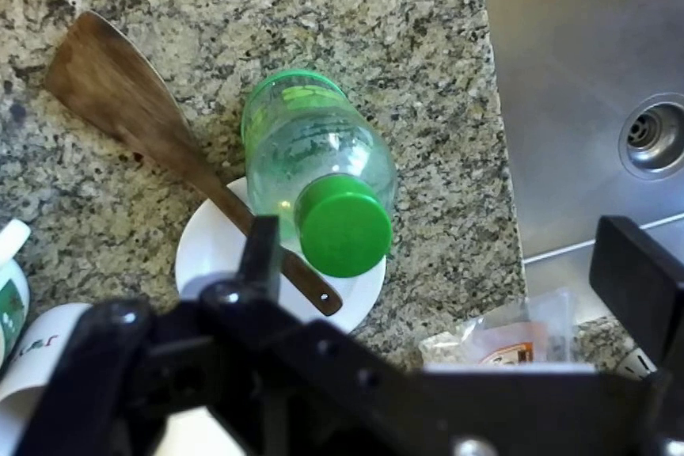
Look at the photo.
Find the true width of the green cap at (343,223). 4.0 cm
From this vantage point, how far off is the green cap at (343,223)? 25.5 cm
